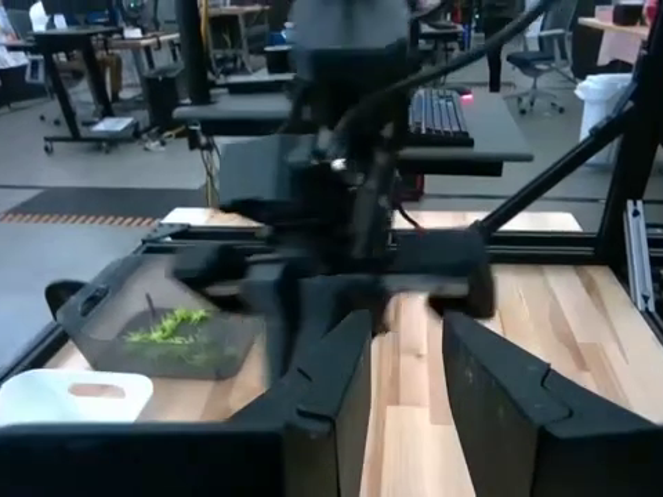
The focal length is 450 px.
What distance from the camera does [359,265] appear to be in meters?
0.238

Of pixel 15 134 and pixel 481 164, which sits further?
pixel 15 134

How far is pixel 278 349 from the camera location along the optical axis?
23.9 centimetres

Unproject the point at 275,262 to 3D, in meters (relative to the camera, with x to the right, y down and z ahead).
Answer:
(-0.030, 0.008, 0.250)

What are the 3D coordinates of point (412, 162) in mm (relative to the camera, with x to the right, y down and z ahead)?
(172, -183, 941)

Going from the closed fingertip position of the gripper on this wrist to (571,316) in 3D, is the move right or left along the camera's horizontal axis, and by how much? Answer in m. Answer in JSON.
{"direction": "right", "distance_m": 0.285}

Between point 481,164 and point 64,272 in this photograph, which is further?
point 64,272

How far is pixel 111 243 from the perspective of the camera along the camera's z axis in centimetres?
268.1

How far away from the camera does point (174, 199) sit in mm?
3185

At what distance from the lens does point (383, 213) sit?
25.4 centimetres

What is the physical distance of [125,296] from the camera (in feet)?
1.985

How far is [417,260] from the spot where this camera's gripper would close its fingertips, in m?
0.111

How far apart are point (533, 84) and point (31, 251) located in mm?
4599

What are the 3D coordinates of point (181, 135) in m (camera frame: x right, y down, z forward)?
(-1.408, -1.064, 4.355)

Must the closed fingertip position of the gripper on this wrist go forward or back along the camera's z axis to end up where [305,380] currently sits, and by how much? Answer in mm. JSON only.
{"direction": "back", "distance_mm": 37}

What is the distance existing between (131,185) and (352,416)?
3729 millimetres

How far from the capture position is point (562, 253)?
0.640 meters

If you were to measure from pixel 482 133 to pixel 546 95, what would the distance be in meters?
4.324

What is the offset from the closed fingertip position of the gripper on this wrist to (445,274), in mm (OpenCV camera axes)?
(36, -8, 102)

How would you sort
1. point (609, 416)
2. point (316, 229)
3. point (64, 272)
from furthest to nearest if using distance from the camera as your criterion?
point (64, 272) → point (316, 229) → point (609, 416)

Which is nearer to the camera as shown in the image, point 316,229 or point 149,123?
point 316,229

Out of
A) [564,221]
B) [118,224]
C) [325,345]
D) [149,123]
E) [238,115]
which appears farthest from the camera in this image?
[149,123]

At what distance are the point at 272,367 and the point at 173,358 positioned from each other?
0.301 metres

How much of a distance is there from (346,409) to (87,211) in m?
3.431

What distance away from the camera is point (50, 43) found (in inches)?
145.41

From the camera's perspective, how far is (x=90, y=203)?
319.4cm

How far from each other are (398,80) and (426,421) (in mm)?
330
